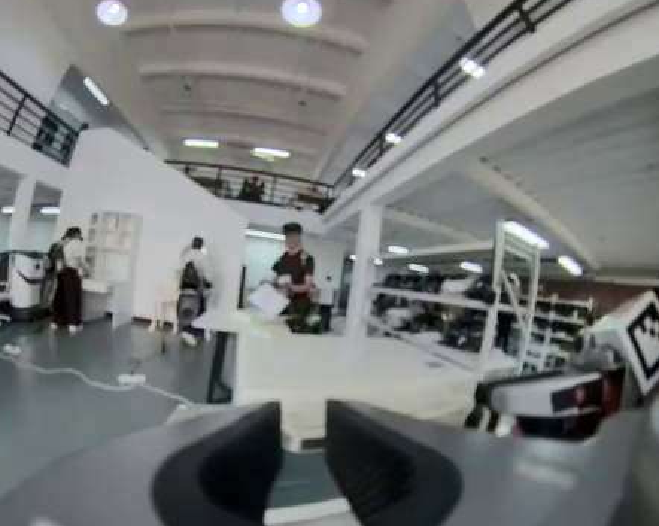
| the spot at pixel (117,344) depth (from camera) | 1.90 meters |
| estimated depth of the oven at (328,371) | 0.29 meters |
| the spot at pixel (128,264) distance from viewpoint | 2.74 meters |
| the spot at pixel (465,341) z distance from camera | 1.64 meters |
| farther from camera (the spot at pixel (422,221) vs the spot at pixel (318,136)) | The spot at pixel (318,136) |
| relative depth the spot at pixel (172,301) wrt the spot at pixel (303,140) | -4.15 meters |
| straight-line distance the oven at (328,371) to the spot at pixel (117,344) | 3.14 meters |
